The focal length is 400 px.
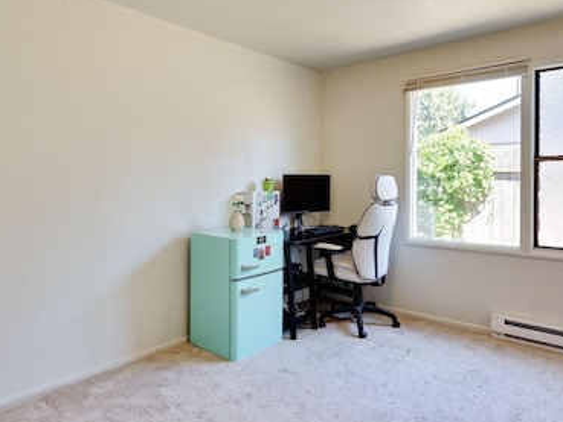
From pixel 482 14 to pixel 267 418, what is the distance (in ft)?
9.58

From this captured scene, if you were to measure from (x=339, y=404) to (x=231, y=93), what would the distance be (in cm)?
249

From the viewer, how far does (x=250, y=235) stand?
299cm

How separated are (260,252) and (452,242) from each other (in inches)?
65.4

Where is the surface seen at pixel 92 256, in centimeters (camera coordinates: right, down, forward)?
(-119, 28, 270)

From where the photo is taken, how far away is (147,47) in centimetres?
286

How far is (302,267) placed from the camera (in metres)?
4.03

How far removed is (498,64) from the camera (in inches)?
116

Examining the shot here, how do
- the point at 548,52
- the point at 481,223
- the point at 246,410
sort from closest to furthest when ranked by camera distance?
1. the point at 246,410
2. the point at 548,52
3. the point at 481,223

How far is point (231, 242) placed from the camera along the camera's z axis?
112 inches

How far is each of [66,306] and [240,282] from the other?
1060mm

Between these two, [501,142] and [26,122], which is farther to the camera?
[501,142]

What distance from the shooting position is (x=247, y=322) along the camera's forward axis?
292 centimetres

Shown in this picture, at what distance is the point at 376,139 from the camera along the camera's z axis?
381 centimetres

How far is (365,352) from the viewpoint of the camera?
9.60 ft

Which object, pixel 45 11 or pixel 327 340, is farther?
pixel 327 340

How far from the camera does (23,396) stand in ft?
8.09

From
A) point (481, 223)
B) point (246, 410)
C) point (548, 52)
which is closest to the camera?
point (246, 410)

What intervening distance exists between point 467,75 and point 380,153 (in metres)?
1.04

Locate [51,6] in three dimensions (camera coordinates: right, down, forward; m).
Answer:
(-1.35, -1.22, 2.41)

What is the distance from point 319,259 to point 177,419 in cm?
179

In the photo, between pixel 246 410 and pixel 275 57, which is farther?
pixel 275 57

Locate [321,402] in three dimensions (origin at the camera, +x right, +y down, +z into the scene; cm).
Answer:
(24, 107, 231)
